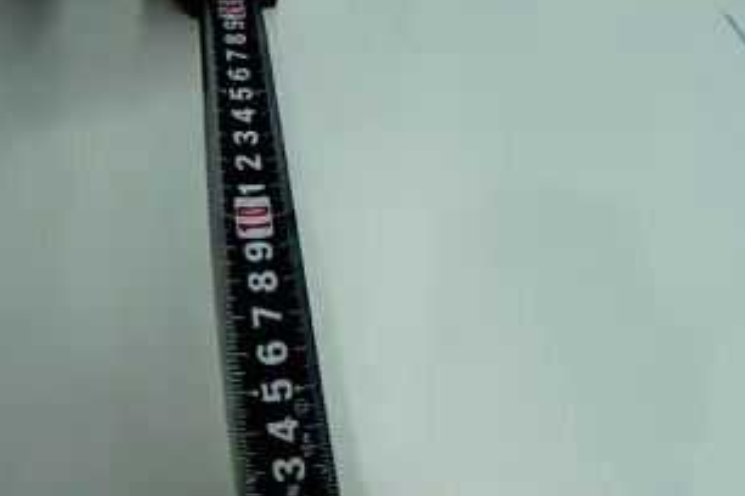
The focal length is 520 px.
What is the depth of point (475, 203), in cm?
15.8
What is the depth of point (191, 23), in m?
0.189
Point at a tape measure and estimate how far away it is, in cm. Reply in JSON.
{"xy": [286, 470], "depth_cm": 11.4}
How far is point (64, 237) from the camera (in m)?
0.156
